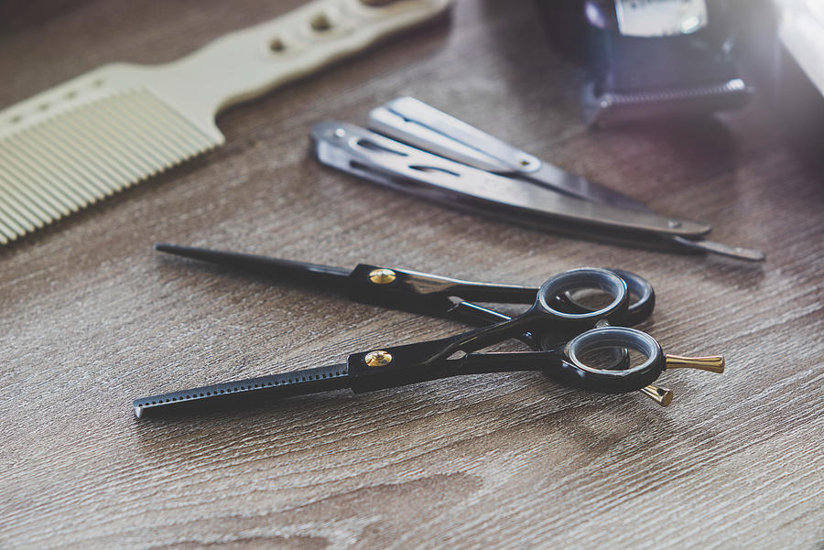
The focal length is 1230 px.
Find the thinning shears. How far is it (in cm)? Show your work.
Position in the image: (458, 354)
Edges: (133, 404), (723, 359)
Apparent size = √((723 − 133)² + (404 − 359)²) = 592 px
Real size ≈ 17.0 cm
Distance = focal length × real size / apparent size = 1230 × 17.0 / 592 = 35.3 cm
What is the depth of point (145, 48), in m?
0.527
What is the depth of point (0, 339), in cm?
39.2
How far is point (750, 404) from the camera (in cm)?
35.3
